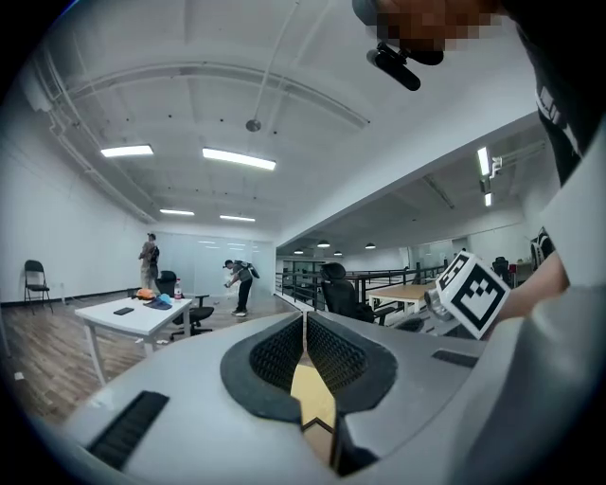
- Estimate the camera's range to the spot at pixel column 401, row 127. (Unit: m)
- Maybe 1.405 m.
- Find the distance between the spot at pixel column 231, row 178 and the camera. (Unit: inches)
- That's 149.9 in.
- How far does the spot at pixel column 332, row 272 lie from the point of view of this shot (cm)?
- About 124.0 cm from the camera.
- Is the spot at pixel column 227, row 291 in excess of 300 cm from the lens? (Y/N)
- Y
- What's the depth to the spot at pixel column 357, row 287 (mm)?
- Around 2129 mm.
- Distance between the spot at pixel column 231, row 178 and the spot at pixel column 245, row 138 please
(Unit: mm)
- Best guess: 1661 mm.
